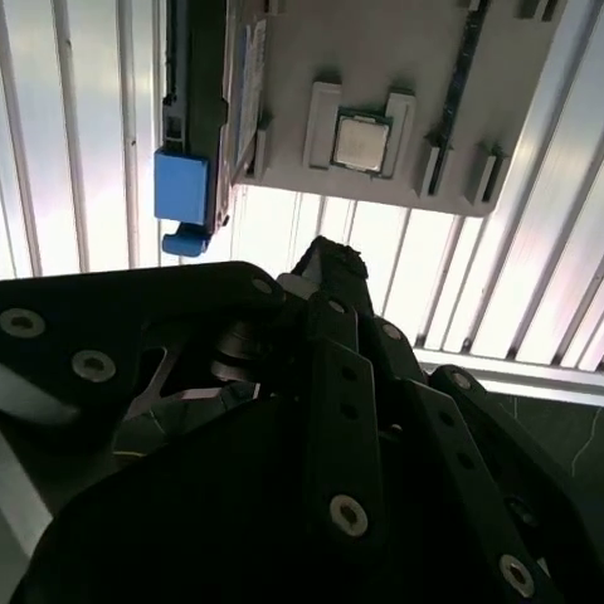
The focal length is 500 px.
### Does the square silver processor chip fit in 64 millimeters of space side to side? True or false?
true

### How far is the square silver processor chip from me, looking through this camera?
Around 320 millimeters.

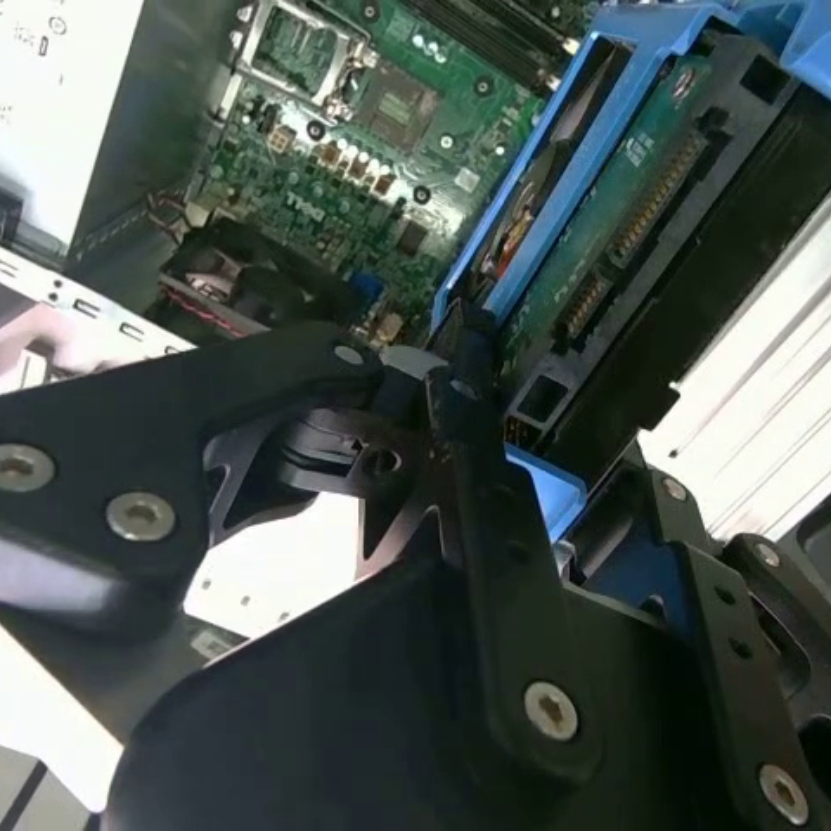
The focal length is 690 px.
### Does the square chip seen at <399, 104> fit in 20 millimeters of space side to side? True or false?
false

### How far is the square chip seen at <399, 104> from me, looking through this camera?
Around 412 millimeters.

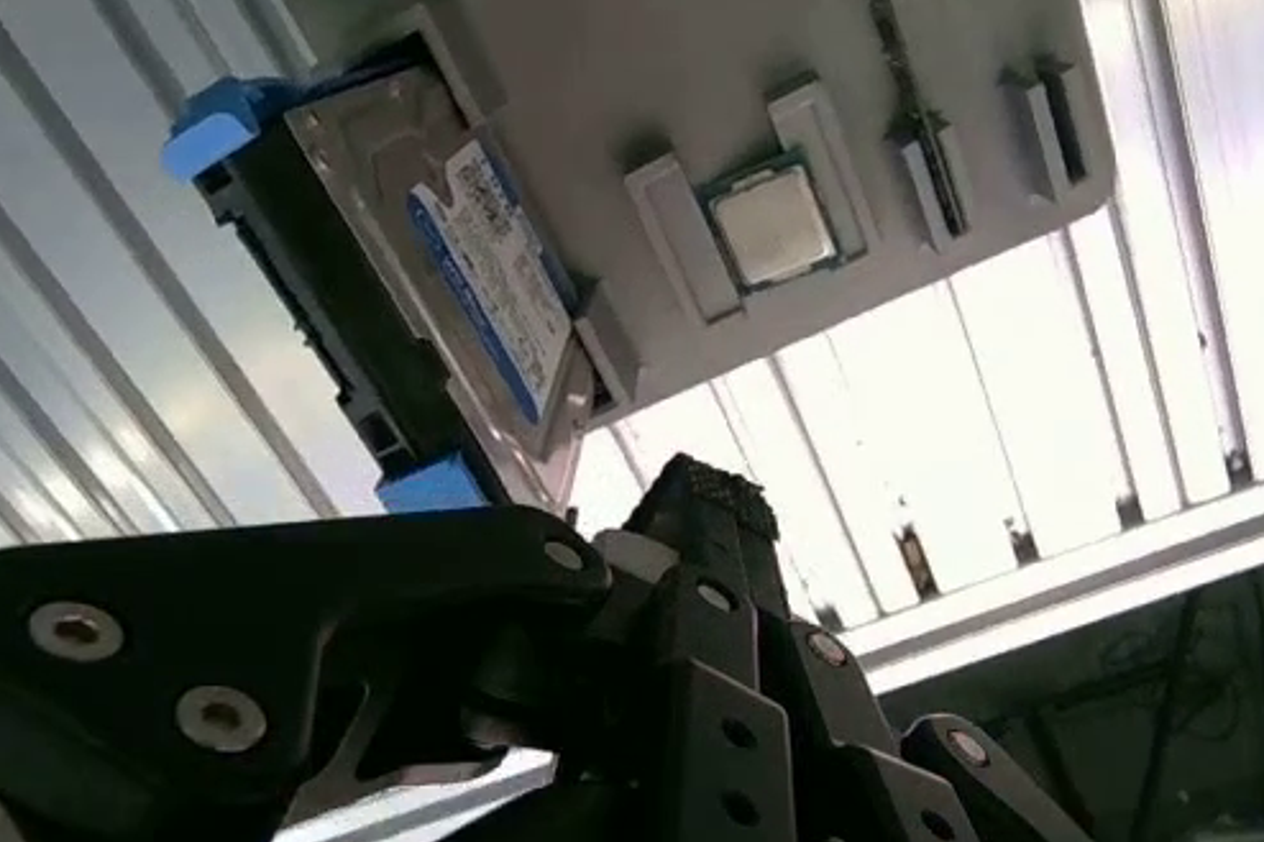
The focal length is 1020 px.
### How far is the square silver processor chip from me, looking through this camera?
Around 316 millimeters.

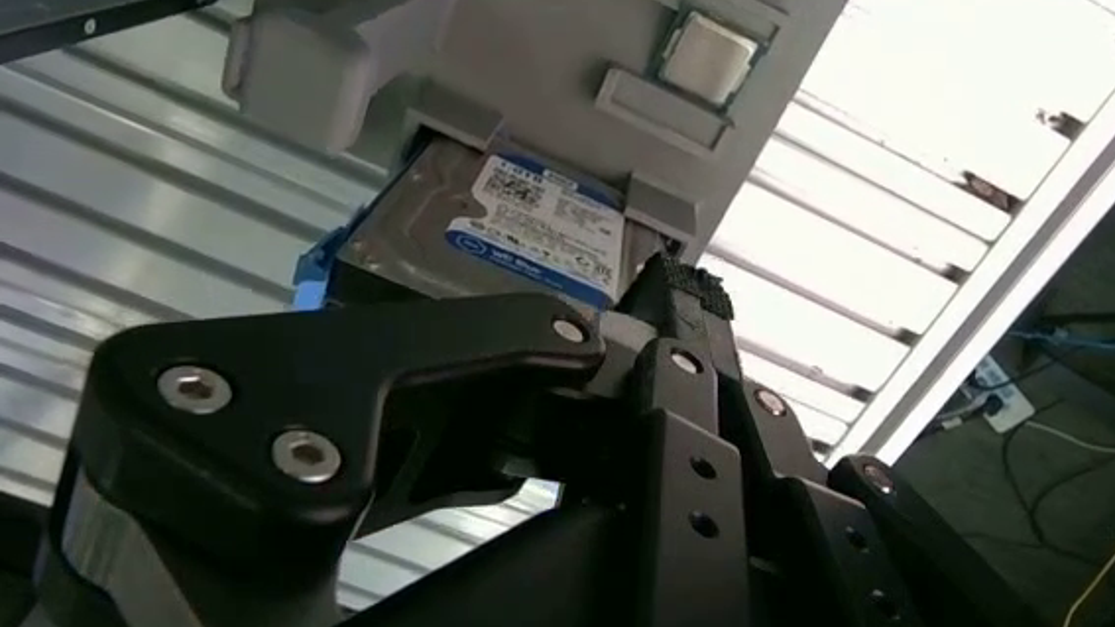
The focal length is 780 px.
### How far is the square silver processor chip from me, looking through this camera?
Around 315 millimeters.

